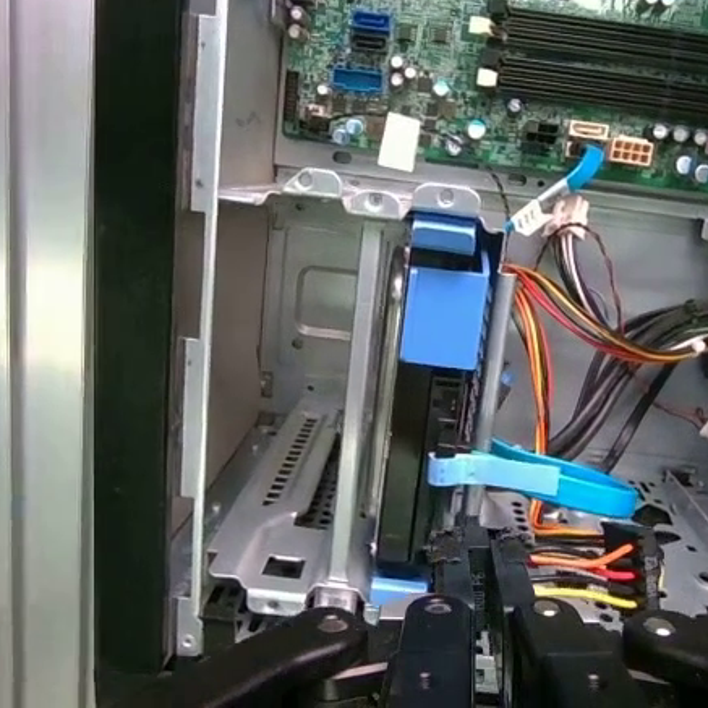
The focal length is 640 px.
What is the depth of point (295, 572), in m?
0.204
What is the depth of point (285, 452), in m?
0.283
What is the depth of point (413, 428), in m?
0.186
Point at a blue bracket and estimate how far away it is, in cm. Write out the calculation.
Location: (558, 481)
Edge pixels: (431, 456), (635, 493)
Apparent size = sqrt((635 - 431)**2 + (493 - 456)**2) = 207 px
Physical size ~ 5.9 cm
Depth = focal length * physical size / apparent size = 640 * 5.9 / 207 = 18.2 cm
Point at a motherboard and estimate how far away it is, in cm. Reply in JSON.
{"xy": [519, 47], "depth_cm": 28.7}
